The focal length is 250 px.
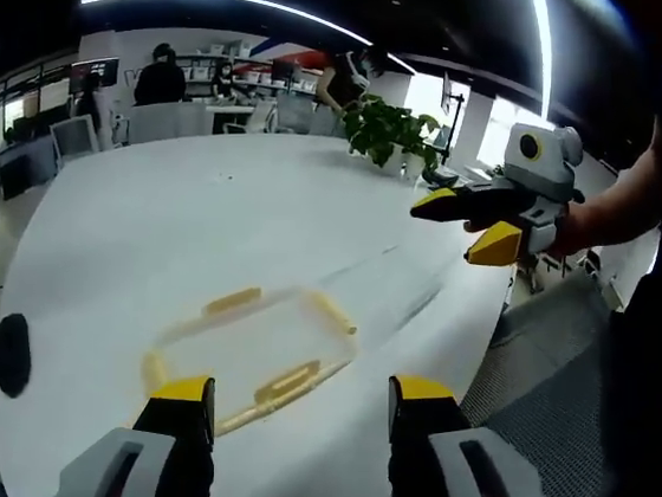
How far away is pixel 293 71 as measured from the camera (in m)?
3.721

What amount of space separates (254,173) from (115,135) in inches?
78.74

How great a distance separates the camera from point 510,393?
19.3cm

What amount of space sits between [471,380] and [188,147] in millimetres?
972

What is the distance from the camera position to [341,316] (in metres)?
0.266

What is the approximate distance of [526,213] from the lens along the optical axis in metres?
0.164

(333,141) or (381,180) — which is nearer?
(381,180)

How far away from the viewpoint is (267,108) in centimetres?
266.6

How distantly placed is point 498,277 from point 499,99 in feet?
18.150

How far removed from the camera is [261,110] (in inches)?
105.38

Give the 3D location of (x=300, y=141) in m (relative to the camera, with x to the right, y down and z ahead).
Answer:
(-0.132, -0.492, 1.073)

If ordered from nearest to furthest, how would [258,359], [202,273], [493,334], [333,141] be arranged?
1. [258,359]
2. [202,273]
3. [493,334]
4. [333,141]

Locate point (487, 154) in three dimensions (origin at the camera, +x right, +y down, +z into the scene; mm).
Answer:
(3260, -1966, 4185)

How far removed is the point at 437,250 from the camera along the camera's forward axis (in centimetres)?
47.2

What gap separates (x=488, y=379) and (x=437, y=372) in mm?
104

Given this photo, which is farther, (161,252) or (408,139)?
(408,139)

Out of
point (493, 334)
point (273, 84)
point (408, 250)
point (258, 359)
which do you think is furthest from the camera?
point (273, 84)

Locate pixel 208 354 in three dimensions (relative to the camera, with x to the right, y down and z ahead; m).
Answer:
(-0.108, 0.093, 0.189)

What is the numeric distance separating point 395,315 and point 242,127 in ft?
10.660

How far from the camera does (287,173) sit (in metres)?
0.639

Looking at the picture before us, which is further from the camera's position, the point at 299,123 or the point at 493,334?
the point at 299,123

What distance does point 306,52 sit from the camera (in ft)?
12.747

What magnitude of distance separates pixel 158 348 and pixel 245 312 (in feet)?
0.318
